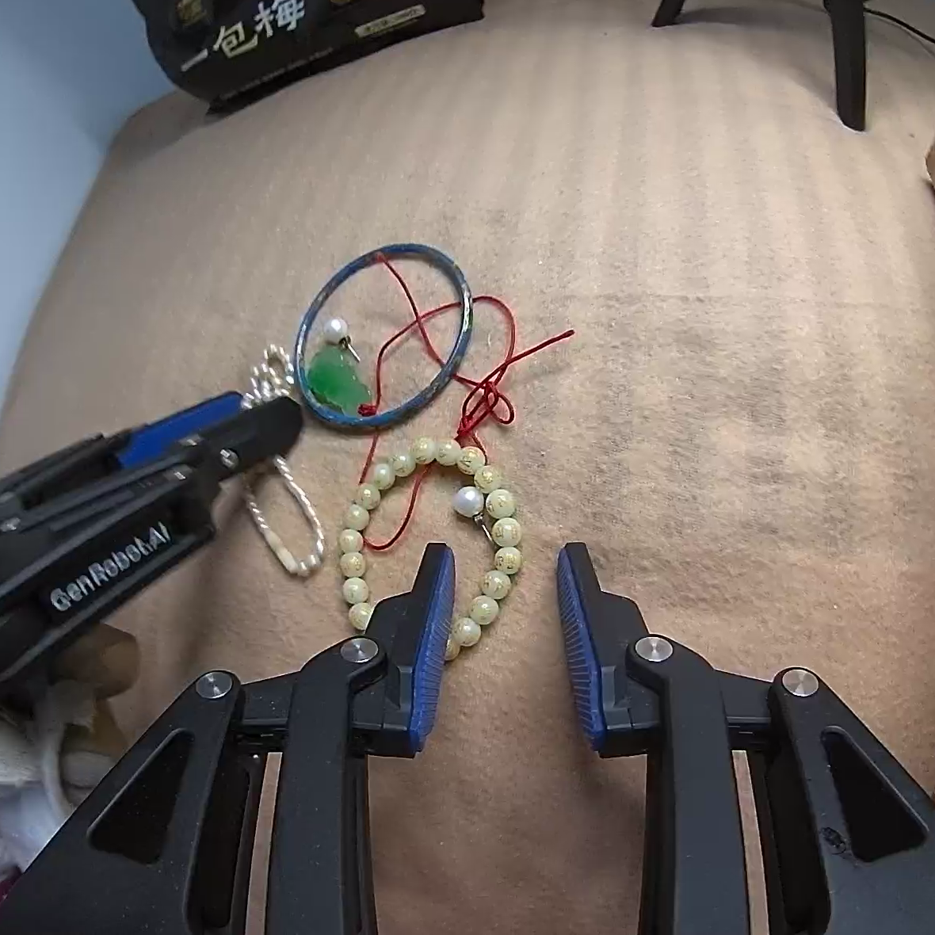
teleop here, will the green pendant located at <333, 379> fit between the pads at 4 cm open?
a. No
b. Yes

b. Yes

